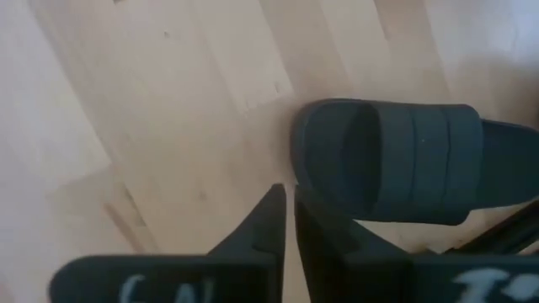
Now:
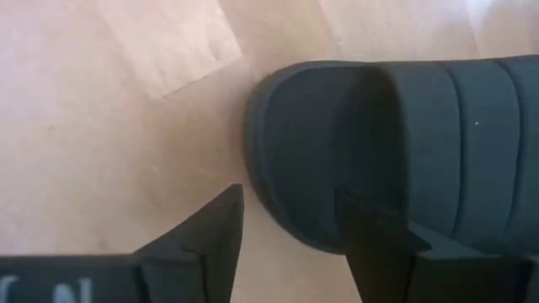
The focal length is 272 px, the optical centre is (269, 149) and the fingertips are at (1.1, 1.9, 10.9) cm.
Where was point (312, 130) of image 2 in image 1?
[332, 137]
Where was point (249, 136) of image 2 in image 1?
[294, 142]
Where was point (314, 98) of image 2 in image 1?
[334, 118]
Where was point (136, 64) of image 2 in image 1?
[233, 94]
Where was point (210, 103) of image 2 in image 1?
[271, 118]
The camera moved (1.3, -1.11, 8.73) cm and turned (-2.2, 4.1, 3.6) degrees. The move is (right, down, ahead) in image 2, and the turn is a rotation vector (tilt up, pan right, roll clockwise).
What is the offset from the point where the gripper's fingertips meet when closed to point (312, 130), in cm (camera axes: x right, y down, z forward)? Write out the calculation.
In image 1: (332, 137)
Lens distortion: small
With the camera's turn undone = (332, 137) rotated by (2.2, -4.1, -3.6) degrees = (311, 123)
Shift in y = 123 - 130 = -7 px, too small to triangulate
Depth by eye: about 11.8 cm
Right of the camera = (x - centre x) * depth / focal length = (312 - 269) * 11.8 / 272 = 1.9 cm
Down from the camera = (y - centre y) * depth / focal length = (130 - 149) * 11.8 / 272 = -0.8 cm
Offset = (right, down, depth) - fingertips = (1.9, -0.8, 11.8) - (1.1, 1.9, 10.9) = (0.8, -2.7, 0.9) cm
Would closing now pinch that exact spot? no
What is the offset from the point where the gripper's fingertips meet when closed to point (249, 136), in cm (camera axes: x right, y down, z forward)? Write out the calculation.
In image 1: (294, 142)
Lens distortion: small
With the camera's turn undone = (294, 142) rotated by (2.2, -4.1, -3.6) degrees = (274, 131)
Shift in x = 274 - 249 = 25 px
Pixels from centre = 274 - 269 = 5 px
Depth = (focal length * move right - pixels from centre * move ahead) / shift = (272 * 1.3 - 5 * 8.73) / 25 = (353.6 - 43.65) / 25 = 309.95 / 25 = 12.4 cm
Right of the camera = (x - centre x) * depth / focal length = (249 - 269) * 12.4 / 272 = -0.9 cm
Down from the camera = (y - centre y) * depth / focal length = (136 - 149) * 12.4 / 272 = -0.6 cm
Offset = (right, down, depth) - fingertips = (-0.9, -0.6, 12.4) - (1.1, 1.9, 10.9) = (-2.0, -2.5, 1.5) cm
Would closing now pinch that exact spot? no
